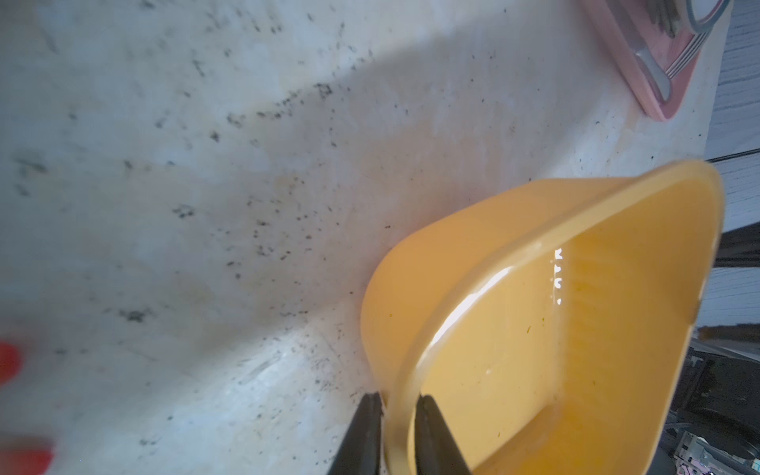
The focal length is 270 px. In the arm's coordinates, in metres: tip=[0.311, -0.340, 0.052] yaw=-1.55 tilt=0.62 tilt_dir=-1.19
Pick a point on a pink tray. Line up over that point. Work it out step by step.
Pink tray: at (666, 48)
Where the gripper would land: (346, 347)
Offset right in the picture ~ 0.282 m
Offset up in the picture ~ 0.165 m
Picture right, in the arm's axes = (cos(yaw), sin(yaw)) = (cos(-1.55), sin(-1.55)) = (0.021, -1.000)
Picture up, in the arm's axes = (-sin(yaw), cos(yaw)) = (1.000, 0.021)
Move = offset right * picture right + offset up * picture up = 0.282 * (0.021, -1.000) + 0.165 * (1.000, 0.021) = (0.171, -0.279) m
Target = tip + move = (0.311, -0.340) + (0.171, -0.279) = (0.482, -0.619) m
Distance to move = sqrt(0.171**2 + (-0.279)**2) = 0.327 m
Lined up before the move (within 0.02 m)? 0.327 >= 0.02, so no
